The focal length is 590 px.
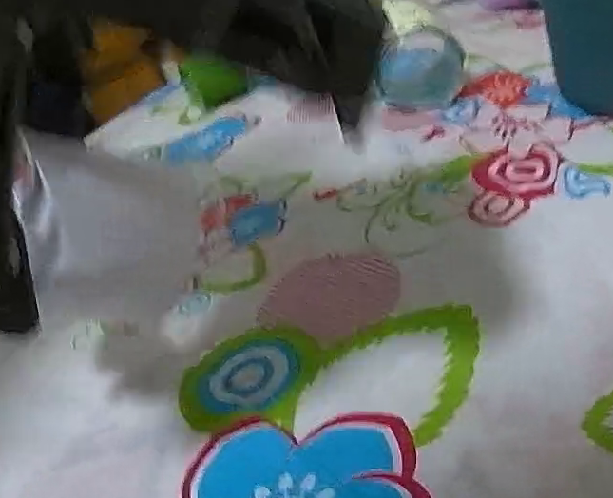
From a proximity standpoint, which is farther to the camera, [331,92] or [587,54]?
[587,54]

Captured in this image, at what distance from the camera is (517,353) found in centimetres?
18.6

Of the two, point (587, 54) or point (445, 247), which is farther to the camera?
point (587, 54)

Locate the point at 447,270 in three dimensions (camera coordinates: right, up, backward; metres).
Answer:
(0.057, -0.007, -0.233)

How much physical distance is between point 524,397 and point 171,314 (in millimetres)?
162

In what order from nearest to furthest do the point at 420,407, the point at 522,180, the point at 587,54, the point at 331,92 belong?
1. the point at 331,92
2. the point at 420,407
3. the point at 522,180
4. the point at 587,54

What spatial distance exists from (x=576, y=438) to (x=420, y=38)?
0.893 ft

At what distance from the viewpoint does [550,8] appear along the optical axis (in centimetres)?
30.4

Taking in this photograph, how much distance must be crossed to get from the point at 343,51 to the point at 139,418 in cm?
15.8

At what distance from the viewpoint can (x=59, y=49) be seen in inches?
7.51

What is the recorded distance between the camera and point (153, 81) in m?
1.074

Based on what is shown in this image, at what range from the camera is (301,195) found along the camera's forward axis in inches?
12.83

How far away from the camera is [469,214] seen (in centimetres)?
26.3

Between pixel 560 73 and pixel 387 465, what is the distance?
27.7 centimetres

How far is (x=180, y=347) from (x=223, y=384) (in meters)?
0.037

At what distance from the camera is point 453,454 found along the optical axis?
16.0 cm

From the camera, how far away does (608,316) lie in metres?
0.187

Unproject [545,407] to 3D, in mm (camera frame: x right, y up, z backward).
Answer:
(74, -45, -164)

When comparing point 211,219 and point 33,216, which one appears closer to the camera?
point 33,216

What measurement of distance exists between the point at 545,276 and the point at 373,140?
17.4cm

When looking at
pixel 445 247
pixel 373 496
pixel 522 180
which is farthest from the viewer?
pixel 522 180

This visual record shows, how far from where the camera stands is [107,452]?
0.653ft

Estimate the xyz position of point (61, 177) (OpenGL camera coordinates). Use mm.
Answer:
(-85, 28, -194)
